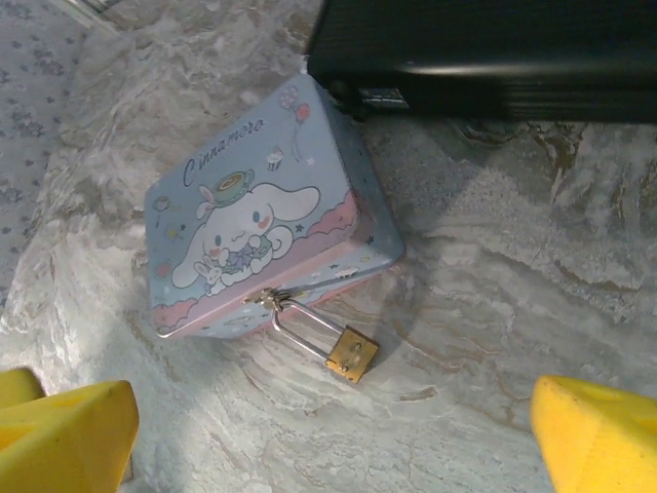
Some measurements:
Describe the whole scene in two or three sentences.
A pastel tin with a cartoon of a white, long-eared character sits on a marbled surface, with a padlock hanging from its front clasp. A black object is at the top right, and a patterned pale surface shows at the top left. Yellow gripper fingers come in from the lower corners.
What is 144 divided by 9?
144 divided by 9 is 16.
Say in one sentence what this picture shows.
It shows a decorated tin box with a lock on its clasp, resting on a marble-patterned surface between the yellow fingers of a gripper.
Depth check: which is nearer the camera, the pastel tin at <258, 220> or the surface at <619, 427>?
The surface at <619, 427>.
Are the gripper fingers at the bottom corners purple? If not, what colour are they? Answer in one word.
Yellow
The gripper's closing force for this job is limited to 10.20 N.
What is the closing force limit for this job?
The closing force limit is 10.20 N.
